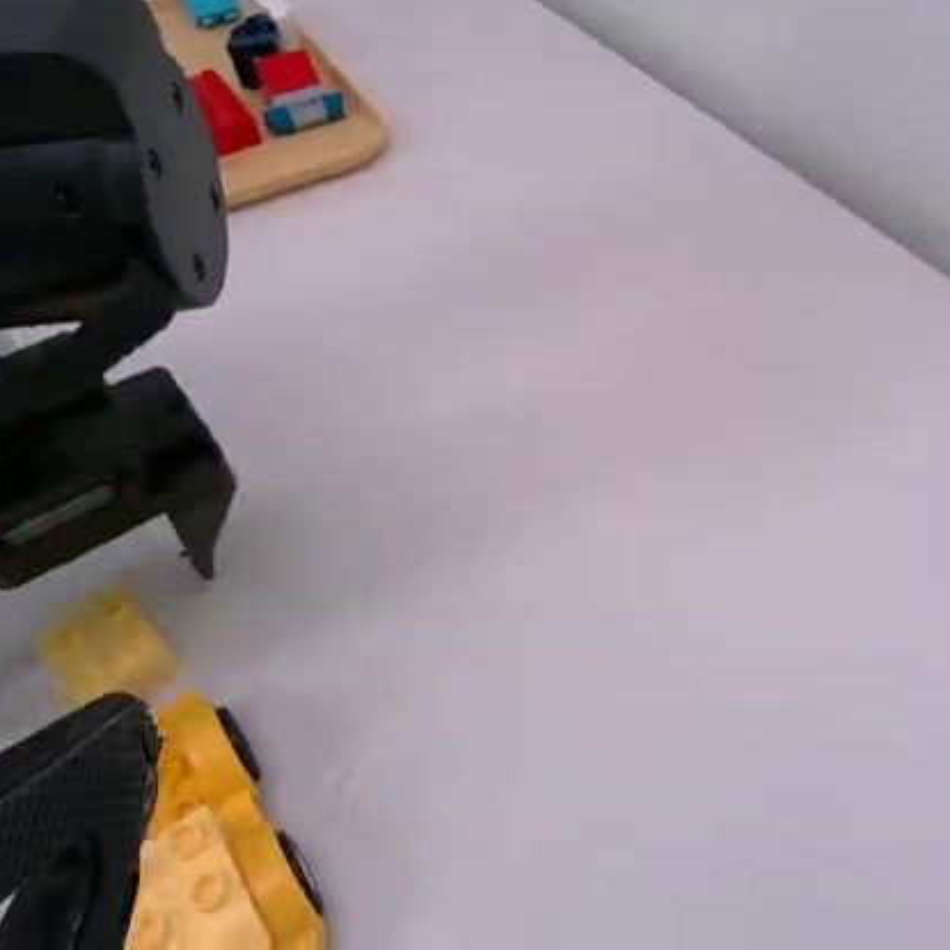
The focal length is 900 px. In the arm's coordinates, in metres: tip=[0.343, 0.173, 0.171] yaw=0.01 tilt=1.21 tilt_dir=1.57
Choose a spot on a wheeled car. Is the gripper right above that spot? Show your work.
Wheeled car: pixel (232, 841)
Where the gripper would land: below the image
Offset right in the image ≈ -0.098 m
Offset up in the image ≈ 0.046 m
Image right, in the arm's axes = (cos(yaw), sin(yaw)) = (cos(0.01), sin(0.01)) = (1.000, 0.010)
Image up, in the arm's axes = (-sin(yaw), cos(yaw)) = (-0.010, 1.000)
Move = offset right × image right + offset up × image up = -0.098 × (1.000, 0.010) + 0.046 × (-0.010, 1.000) = (-0.098, 0.045) m
New position = tip + move = (0.343, 0.173) + (-0.098, 0.045) = (0.245, 0.218) m
Distance to move = √((-0.098)² + 0.045²) = 0.108 m
Lined up (within 0.02 m)? 0.108 ≥ 0.02, so no
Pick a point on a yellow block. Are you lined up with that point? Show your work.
Yellow block: pixel (111, 644)
Where the gripper would land: below the image
Offset right in the image ≈ -0.162 m
Offset up in the image ≈ 0.115 m
Image right, in the arm's axes = (cos(yaw), sin(yaw)) = (cos(0.01), sin(0.01)) = (1.000, 0.010)
Image up, in the arm's axes = (-sin(yaw), cos(yaw)) = (-0.010, 1.000)
Move = offset right × image right + offset up × image up = -0.162 × (1.000, 0.010) + 0.115 × (-0.010, 1.000) = (-0.163, 0.113) m
New position = tip + move = (0.343, 0.173) + (-0.163, 0.113) = (0.180, 0.286) m
Distance to move = √((-0.163)² + 0.113²) = 0.198 m
Lined up (within 0.02 m)? 0.198 ≥ 0.02, so no
